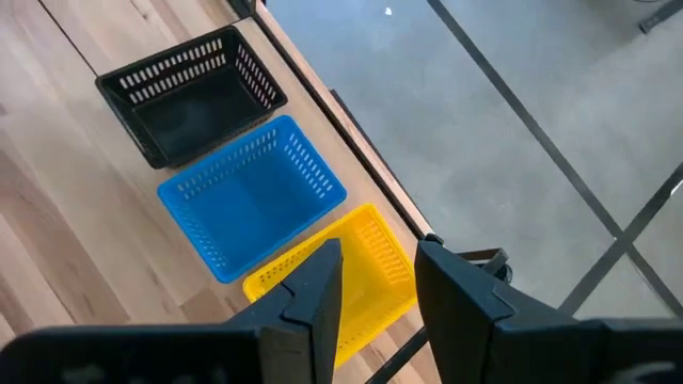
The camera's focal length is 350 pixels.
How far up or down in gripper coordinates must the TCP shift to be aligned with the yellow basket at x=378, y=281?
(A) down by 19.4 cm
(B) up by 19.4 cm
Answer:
A
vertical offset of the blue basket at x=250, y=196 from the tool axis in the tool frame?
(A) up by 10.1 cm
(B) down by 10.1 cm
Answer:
B
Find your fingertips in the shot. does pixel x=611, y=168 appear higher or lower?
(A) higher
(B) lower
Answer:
A
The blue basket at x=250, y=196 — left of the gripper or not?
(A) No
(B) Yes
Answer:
B
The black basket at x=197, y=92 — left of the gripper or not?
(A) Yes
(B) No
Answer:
A
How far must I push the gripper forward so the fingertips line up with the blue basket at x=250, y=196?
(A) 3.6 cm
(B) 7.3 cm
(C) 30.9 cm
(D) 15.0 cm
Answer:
C
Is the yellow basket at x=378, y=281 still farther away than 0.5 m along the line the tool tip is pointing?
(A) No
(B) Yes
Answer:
A
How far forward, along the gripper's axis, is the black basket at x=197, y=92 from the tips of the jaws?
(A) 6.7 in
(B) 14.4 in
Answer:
B
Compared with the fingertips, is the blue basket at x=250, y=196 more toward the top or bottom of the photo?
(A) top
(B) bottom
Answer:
A
